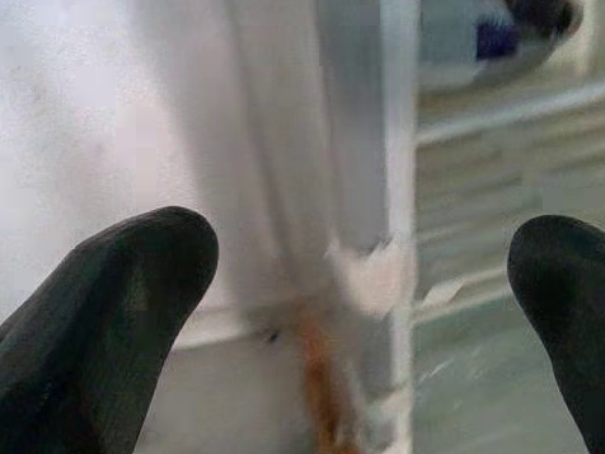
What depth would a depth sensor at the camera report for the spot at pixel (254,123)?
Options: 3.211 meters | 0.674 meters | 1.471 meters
0.674 meters
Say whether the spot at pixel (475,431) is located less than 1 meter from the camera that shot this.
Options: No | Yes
Yes
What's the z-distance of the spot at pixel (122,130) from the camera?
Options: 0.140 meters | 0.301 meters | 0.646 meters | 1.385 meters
0.646 meters
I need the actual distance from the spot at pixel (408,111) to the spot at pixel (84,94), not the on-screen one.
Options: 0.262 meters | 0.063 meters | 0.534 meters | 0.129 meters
0.534 meters
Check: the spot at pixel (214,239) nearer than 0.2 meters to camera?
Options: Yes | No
Yes
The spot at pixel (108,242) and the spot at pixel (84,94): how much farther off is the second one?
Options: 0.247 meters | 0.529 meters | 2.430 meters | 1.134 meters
0.529 meters
